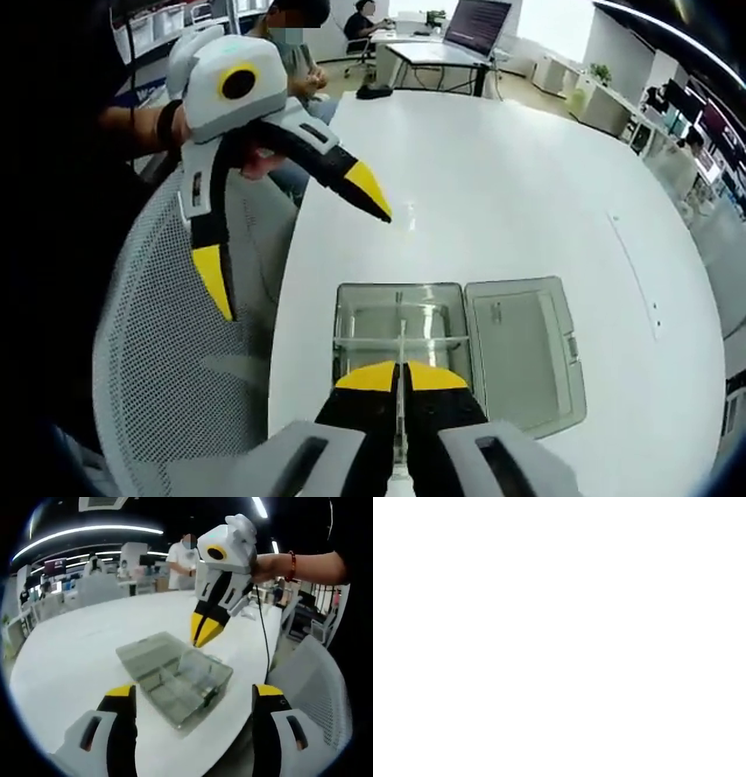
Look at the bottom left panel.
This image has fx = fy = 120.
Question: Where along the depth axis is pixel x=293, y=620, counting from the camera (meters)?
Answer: 2.381 meters.

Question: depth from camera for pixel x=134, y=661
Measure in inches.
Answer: 10.3 inches.

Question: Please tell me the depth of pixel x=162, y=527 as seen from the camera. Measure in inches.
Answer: 120.7 inches.

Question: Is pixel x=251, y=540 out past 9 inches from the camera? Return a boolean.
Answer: False

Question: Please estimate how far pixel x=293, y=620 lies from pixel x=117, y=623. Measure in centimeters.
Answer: 347.9 centimeters.

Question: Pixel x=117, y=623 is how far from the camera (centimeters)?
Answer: 50.5 centimeters.

